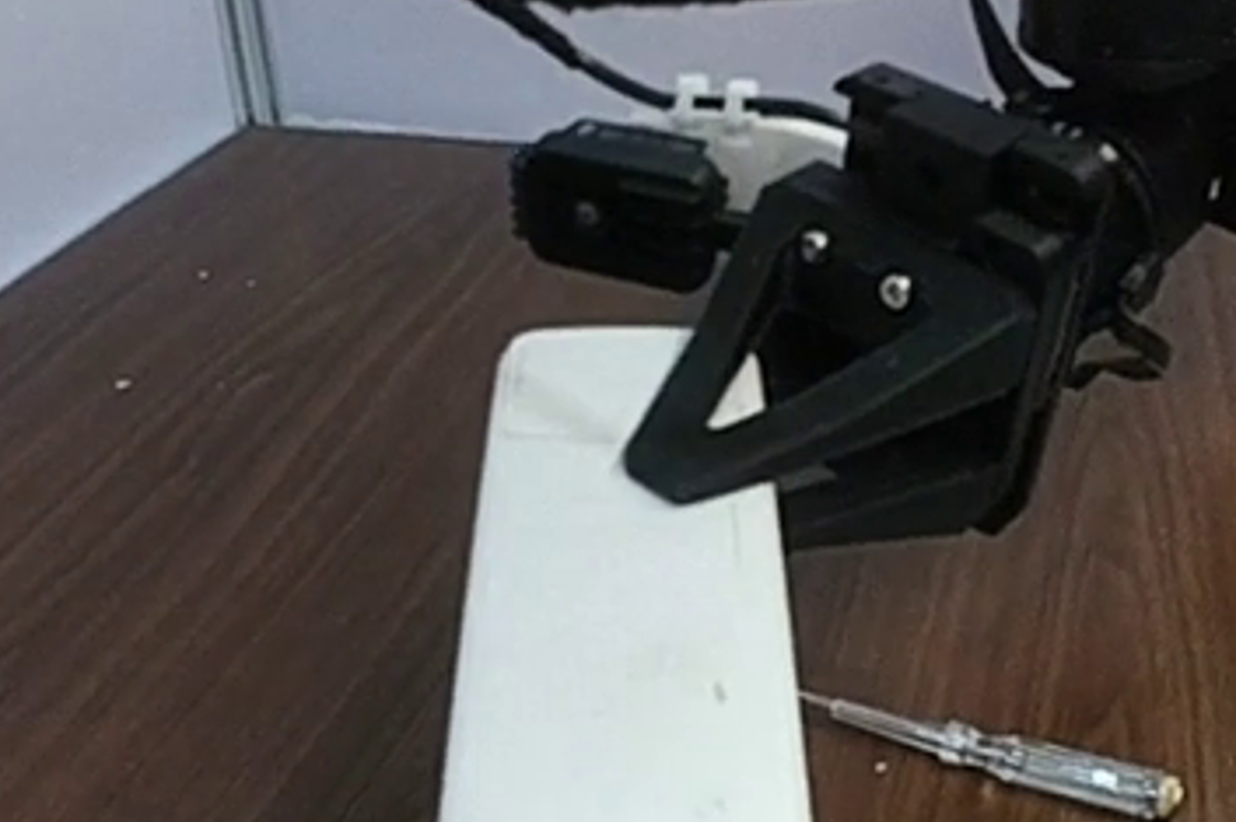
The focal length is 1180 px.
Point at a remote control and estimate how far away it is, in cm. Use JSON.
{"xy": [628, 715], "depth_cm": 16.7}
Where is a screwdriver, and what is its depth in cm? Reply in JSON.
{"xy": [996, 753], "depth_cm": 32.2}
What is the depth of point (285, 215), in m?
0.698
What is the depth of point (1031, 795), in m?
0.313
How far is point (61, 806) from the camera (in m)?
0.318
